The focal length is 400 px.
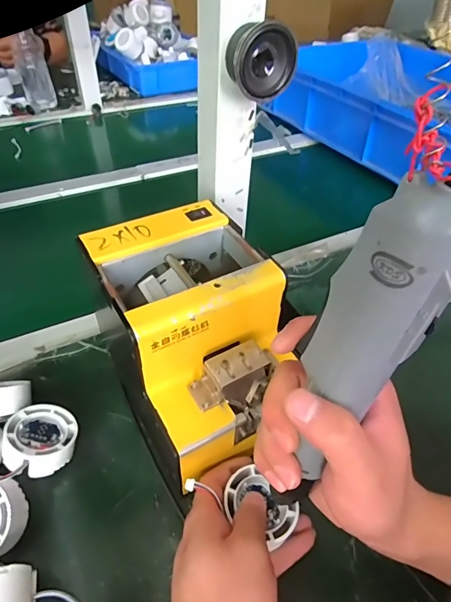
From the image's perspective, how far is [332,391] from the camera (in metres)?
0.188

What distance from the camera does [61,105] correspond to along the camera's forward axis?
974 mm

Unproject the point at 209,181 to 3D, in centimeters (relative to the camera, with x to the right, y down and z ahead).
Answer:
(-1.6, -11.8, 39.7)

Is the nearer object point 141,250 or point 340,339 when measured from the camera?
point 340,339

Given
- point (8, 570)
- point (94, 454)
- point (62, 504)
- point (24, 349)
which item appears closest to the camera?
point (8, 570)

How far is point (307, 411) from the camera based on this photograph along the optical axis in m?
0.182

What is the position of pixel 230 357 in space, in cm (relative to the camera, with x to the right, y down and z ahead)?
(0.4, 4.2, 29.5)

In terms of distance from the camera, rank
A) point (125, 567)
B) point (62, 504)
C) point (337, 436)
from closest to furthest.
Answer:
point (337, 436), point (125, 567), point (62, 504)

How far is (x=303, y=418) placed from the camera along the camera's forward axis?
0.182m

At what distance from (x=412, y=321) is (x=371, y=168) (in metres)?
0.665

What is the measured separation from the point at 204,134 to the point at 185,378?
0.742ft

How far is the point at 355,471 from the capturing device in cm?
18.0

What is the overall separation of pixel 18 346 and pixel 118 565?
248mm

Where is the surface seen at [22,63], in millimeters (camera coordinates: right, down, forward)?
(-448, -523, 880)

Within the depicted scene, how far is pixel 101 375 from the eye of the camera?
0.403 metres

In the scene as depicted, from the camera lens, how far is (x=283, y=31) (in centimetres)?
30.0

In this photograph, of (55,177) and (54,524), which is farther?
(55,177)

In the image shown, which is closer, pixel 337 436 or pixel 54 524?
pixel 337 436

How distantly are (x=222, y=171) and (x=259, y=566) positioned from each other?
0.318 metres

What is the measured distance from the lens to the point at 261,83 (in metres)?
0.314

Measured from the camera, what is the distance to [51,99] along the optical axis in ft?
3.096

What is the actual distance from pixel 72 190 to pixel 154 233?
42.4cm

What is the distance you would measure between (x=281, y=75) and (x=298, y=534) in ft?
1.142
